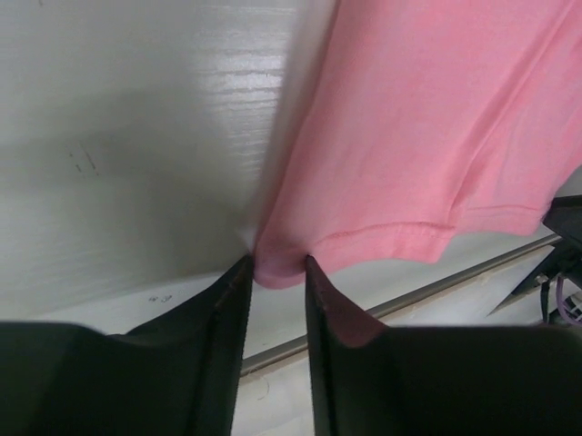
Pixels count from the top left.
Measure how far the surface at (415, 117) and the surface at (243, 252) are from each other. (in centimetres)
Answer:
8.4 centimeters
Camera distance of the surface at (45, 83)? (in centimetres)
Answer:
7.5 centimeters
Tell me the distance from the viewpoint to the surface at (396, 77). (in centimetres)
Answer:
11.3 centimeters
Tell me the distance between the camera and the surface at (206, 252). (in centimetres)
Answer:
13.4 centimeters
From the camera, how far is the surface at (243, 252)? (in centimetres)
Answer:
14.5 centimeters
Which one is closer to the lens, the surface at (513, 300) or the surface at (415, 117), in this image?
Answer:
the surface at (415, 117)
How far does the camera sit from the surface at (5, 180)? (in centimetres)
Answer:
8.5 centimeters
